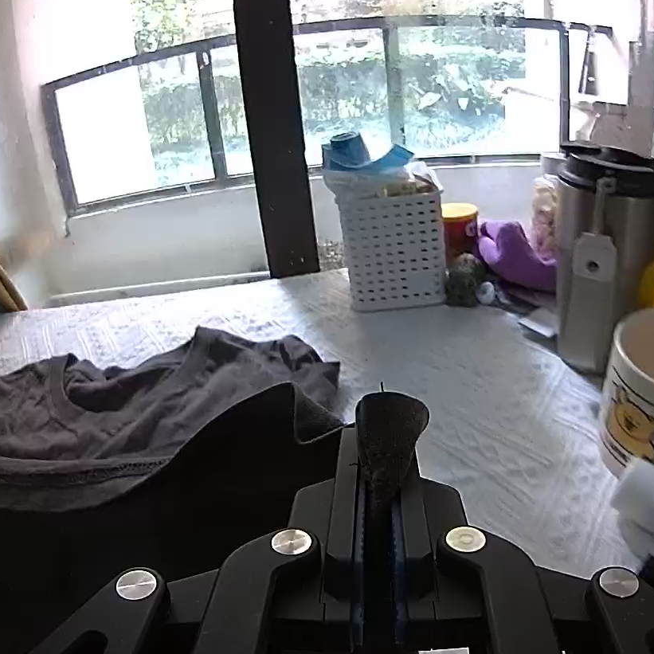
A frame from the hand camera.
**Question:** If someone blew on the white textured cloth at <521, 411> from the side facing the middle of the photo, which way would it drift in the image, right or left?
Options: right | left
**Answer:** right

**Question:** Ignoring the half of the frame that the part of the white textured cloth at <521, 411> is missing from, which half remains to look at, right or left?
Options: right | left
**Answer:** right

